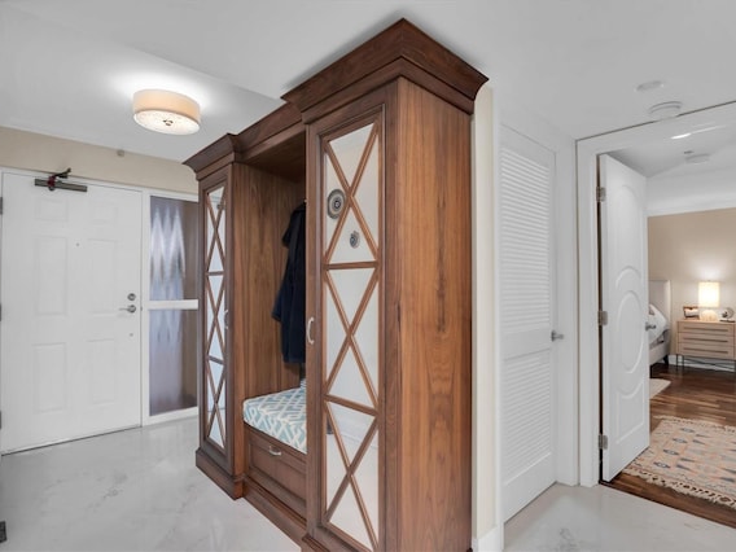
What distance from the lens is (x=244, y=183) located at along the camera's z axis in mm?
2605

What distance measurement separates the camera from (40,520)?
2274 mm

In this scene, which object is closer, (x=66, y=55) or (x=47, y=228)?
(x=66, y=55)

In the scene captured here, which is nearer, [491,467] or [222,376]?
[491,467]

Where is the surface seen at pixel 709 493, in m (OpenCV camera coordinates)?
(2.04, 1.29, 2.48)

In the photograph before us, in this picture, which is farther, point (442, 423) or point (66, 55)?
point (66, 55)

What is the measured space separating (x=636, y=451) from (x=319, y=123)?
3086mm

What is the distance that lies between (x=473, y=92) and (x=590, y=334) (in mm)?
1675

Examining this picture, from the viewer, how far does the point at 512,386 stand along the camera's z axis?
2287 millimetres

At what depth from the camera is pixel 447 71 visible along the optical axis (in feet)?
5.48

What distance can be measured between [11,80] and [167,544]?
2.68 meters

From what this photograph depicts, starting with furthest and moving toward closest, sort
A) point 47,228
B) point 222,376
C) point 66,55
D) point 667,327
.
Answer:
1. point 667,327
2. point 47,228
3. point 222,376
4. point 66,55

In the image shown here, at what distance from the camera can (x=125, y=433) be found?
3604 millimetres

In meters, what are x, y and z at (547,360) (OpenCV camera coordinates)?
(1.11, 0.52, 2.58)

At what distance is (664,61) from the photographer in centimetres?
175

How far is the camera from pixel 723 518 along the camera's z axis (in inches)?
87.5

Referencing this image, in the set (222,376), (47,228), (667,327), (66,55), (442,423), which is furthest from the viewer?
(667,327)

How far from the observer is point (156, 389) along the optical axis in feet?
12.8

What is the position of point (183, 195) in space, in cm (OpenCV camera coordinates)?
(-178, -78, 406)

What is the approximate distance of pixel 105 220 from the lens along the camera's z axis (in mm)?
3606

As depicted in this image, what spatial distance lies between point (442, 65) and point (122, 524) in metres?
2.72

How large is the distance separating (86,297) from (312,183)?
2.70 meters

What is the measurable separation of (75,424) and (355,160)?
335 centimetres
